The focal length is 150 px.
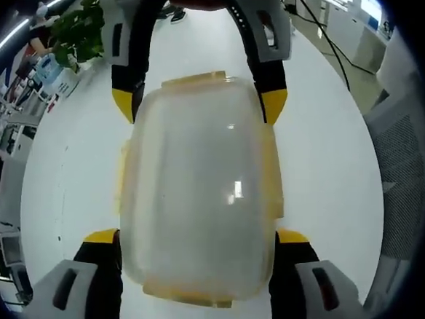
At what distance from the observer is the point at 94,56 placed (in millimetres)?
343

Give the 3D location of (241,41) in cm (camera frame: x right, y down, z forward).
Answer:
(6.8, -25.2, 25.4)

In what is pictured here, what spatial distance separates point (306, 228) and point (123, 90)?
0.220 metres

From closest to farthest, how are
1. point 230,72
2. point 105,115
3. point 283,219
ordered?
point 283,219 → point 230,72 → point 105,115

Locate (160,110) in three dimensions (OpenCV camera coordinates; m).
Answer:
(-0.061, -0.058, 0.170)

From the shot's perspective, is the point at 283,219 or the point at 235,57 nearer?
the point at 283,219

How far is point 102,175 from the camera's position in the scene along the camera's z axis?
0.192m

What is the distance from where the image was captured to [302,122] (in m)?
0.172

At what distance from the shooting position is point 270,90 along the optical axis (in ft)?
0.323

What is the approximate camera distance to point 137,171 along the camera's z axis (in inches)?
6.10

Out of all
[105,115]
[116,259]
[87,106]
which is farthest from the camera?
[87,106]

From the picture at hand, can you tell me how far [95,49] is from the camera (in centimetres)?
26.6

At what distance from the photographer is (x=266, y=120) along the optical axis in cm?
12.1

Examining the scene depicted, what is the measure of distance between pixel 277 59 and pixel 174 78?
205 millimetres

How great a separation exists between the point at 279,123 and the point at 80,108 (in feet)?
1.480

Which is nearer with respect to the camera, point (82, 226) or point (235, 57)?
point (82, 226)

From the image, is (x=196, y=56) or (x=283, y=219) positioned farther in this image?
(x=196, y=56)

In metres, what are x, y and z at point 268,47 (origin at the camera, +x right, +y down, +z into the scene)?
(0.036, -0.069, 0.072)

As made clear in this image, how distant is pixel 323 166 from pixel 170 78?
27.0 centimetres

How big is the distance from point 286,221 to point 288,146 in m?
0.085

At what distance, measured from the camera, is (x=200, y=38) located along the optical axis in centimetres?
27.9

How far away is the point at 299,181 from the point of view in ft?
0.490
